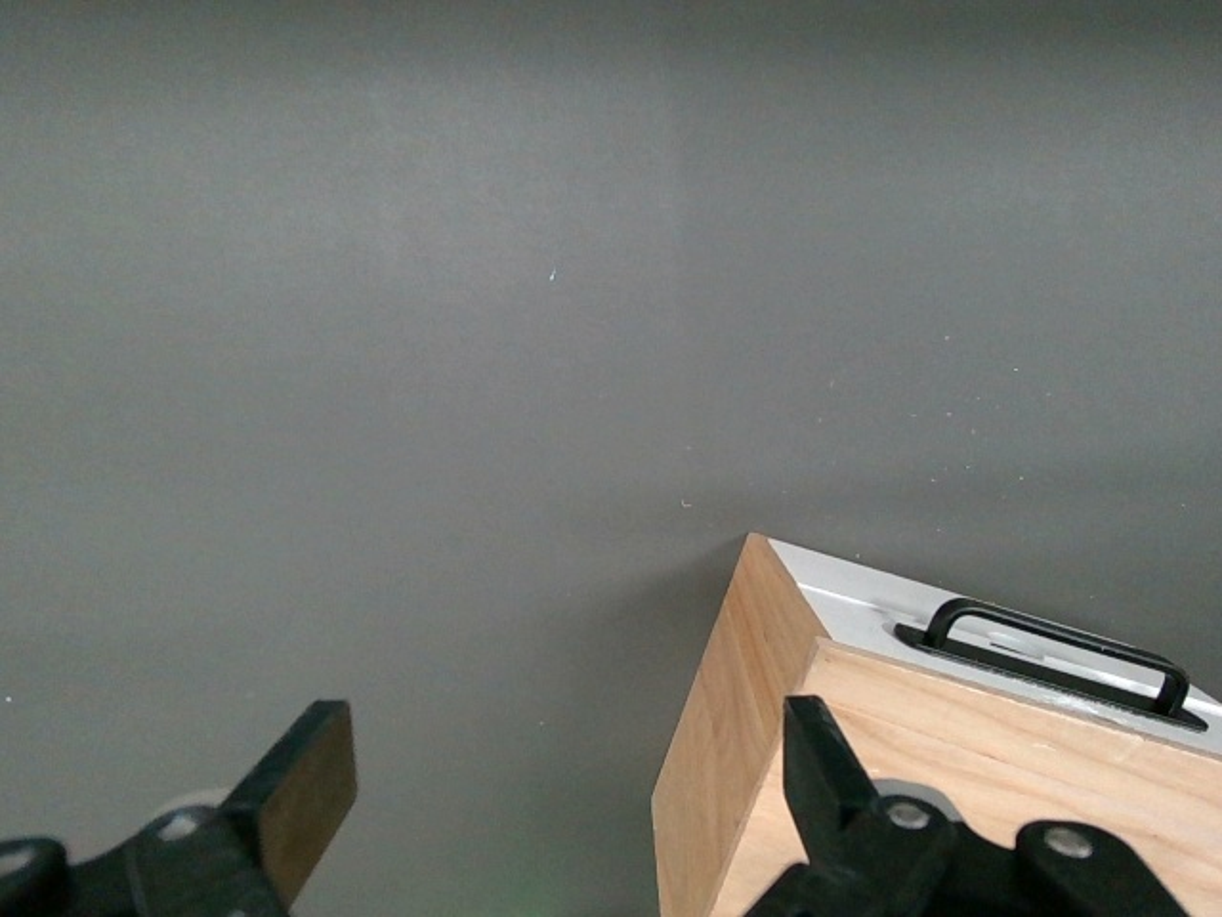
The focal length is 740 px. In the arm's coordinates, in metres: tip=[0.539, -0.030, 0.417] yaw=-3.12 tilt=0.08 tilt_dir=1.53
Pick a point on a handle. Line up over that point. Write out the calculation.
Handle: at (1070, 633)
Where the gripper would land: (606, 453)
Error right in the image ~ 0.289 m
Error up in the image ~ -0.095 m
Image right, in the arm's axes = (cos(yaw), sin(yaw)) = (cos(-3.12), sin(-3.12)) = (-1.000, -0.022)
Image up, in the arm's axes = (-sin(yaw), cos(yaw)) = (0.022, -1.000)
Move = error right * image right + error up * image up = 0.289 * (-1.000, -0.022) + (-0.095) * (0.022, -1.000) = (-0.291, 0.089) m
Goal = tip + move = (0.539, -0.030) + (-0.291, 0.089) = (0.248, 0.059) m
Distance to move = sqrt((-0.291)**2 + 0.089**2) = 0.304 m
Lined up before the move (within 0.02 m)? 0.304 >= 0.02, so no
